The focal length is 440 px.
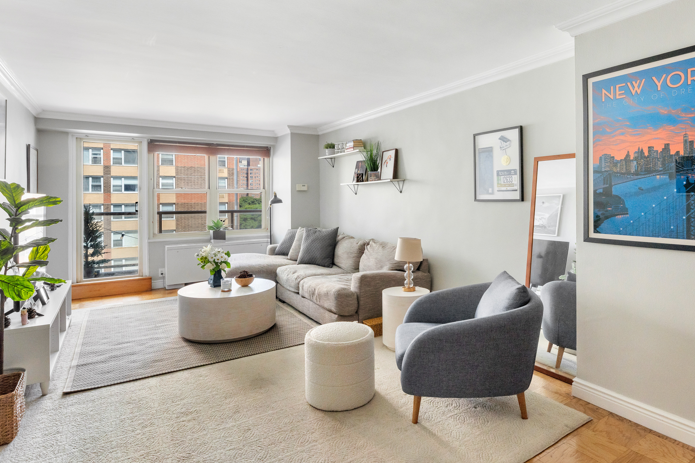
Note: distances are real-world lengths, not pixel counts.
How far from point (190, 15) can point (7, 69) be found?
2.19 meters

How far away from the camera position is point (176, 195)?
668 cm

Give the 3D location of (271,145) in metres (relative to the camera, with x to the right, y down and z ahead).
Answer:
(-1.17, -1.35, 7.04)

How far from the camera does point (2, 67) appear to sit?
3747 mm

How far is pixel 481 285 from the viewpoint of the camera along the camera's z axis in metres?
3.03

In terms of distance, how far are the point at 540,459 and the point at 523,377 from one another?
42 cm

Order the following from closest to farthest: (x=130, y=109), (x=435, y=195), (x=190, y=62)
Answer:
(x=190, y=62), (x=435, y=195), (x=130, y=109)

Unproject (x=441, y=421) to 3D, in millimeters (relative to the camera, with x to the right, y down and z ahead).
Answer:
(544, 1083, 2442)

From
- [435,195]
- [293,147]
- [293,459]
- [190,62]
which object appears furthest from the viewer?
[293,147]

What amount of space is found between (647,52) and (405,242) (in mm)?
2151

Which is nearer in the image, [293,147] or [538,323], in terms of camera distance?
[538,323]

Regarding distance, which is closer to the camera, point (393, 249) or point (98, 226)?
point (393, 249)

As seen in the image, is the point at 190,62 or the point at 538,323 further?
the point at 190,62

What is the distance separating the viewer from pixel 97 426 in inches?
103

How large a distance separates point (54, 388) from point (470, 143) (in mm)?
3683

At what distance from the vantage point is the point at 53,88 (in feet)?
14.6

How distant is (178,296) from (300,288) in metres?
1.19

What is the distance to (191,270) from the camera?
6468 millimetres

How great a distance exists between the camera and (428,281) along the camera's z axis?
435 centimetres

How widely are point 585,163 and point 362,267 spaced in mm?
2797

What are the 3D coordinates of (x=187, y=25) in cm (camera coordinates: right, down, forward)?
(-97, -127, 280)

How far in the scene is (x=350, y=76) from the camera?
12.6 ft

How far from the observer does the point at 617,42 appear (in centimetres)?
235
